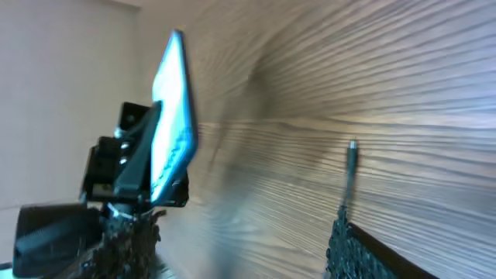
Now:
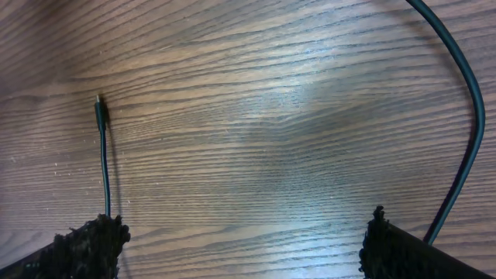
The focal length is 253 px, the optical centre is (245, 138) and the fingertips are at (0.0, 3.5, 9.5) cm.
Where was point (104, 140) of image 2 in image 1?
[350, 184]
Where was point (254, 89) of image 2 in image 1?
out of view
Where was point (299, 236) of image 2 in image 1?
out of view
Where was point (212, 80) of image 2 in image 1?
out of view
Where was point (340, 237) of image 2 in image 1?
out of view
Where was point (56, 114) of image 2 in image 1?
[304, 144]
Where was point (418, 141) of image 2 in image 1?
out of view
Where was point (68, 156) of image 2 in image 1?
[303, 183]
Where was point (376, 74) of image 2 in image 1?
out of view
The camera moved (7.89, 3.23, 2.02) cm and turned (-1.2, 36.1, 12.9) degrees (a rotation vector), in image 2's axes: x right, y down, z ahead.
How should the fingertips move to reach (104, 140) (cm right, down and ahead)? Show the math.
Same point in image 1: (350, 184)
Lens distortion: small
Corrected for the turn = (350, 184) rotated by (1.2, -36.1, -12.9) degrees = (192, 171)
Disparity in x = 192 - 104 = 88 px
Pixels from centre = 192 - 245 = -53 px
Depth = (focal length × move right - pixels from centre × move ahead) / disparity = (253 × 7.89 - (-53) × 2.02) / 88 = (1996.17 - (-107.06)) / 88 = 2103.23 / 88 = 23.9 cm
Right of the camera ≈ -13.5 cm
Down from the camera ≈ 0.2 cm
Offset = (right, down, depth) - fingertips = (-13.5, 0.2, 23.9) - (0.0, 3.5, 9.5) = (-13.5, -3.3, 14.4) cm
Would closing now pinch that exact spot? no
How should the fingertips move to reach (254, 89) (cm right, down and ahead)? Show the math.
Same point in image 1: out of view, so can't triangulate
Depth ≈ 19.7 cm
Right of the camera = (x - centre x) × depth / focal length = (254 - 245) × 19.7 / 253 = 0.7 cm
Down from the camera = (y - centre y) × depth / focal length = (89 - 138) × 19.7 / 253 = -3.8 cm
Offset = (right, down, depth) - fingertips = (0.7, -3.8, 19.7) - (0.0, 3.5, 9.5) = (0.7, -7.3, 10.2) cm
Would closing now pinch that exact spot? no
